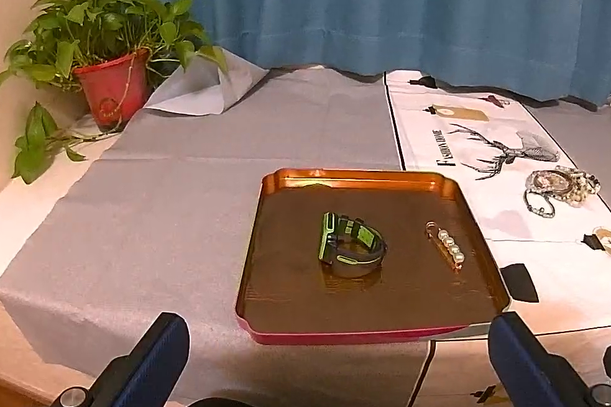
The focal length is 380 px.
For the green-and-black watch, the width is 0.067 m.
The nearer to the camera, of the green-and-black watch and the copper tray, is the copper tray.
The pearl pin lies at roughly 0.413 m from the camera.
